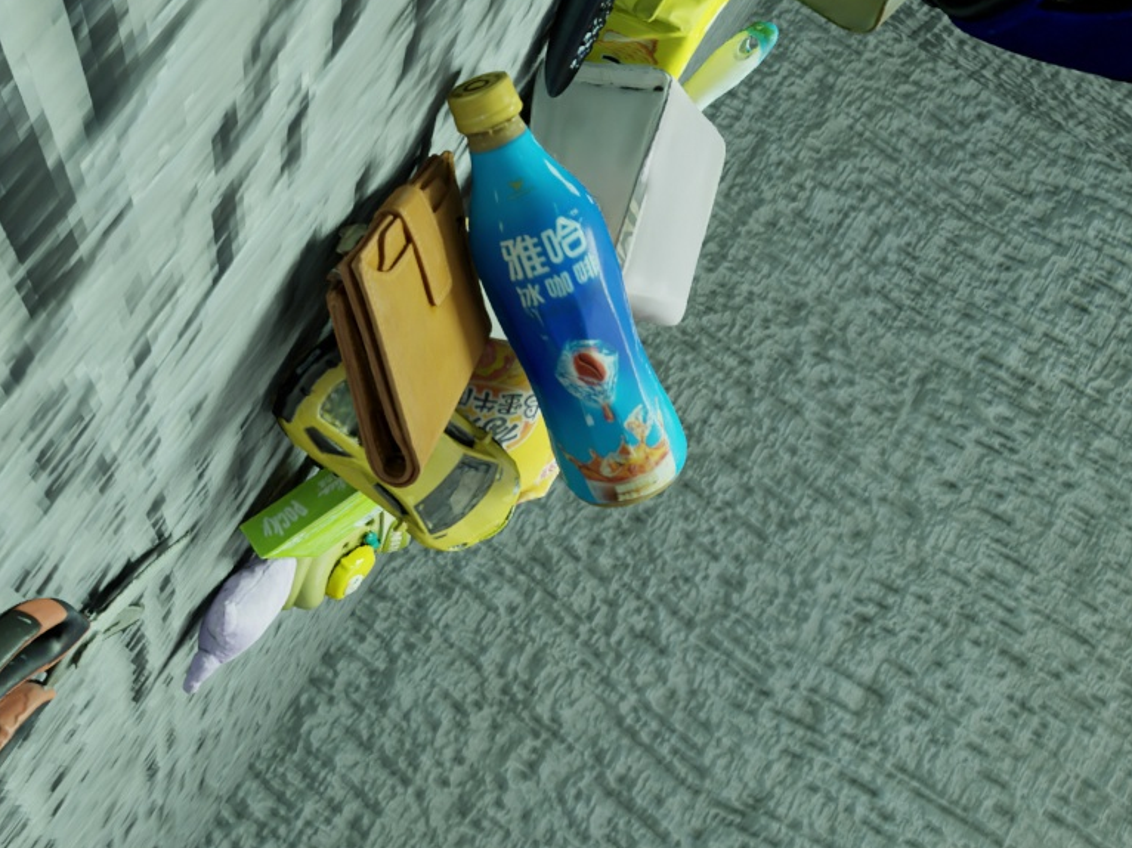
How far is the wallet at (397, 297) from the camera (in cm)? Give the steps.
Edge pixels: (446, 152), (391, 486)
Real span ≈ 15.1 cm
Span in the image = √((446 − 391)² + (486 − 152)²) = 338 px
Focal length ≈ 1360 px
Distance = focal length × real span ÷ span in the image = 1360 × 15.1 ÷ 338 = 60.8 cm
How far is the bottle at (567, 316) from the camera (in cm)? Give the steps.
Edge pixels: (476, 77), (636, 503)
Real span ≈ 21.5 cm
Span in the image = √((636 − 476)² + (503 − 77)²) = 455 px
Distance = focal length × real span ÷ span in the image = 1360 × 21.5 ÷ 455 = 64.3 cm
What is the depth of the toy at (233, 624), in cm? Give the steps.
Edge pixels: (289, 557), (187, 693)
Real span ≈ 10.9 cm
Span in the image = √((289 − 187)² + (693 − 557)²) = 170 px
Distance = focal length × real span ÷ span in the image = 1360 × 10.9 ÷ 170 = 87.2 cm
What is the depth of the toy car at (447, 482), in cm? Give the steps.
Edge pixels: (298, 364), (505, 526)
Real span ≈ 13.0 cm
Span in the image = √((505 − 298)² + (526 − 364)²) = 263 px
Distance = focal length × real span ÷ span in the image = 1360 × 13.0 ÷ 263 = 67.2 cm
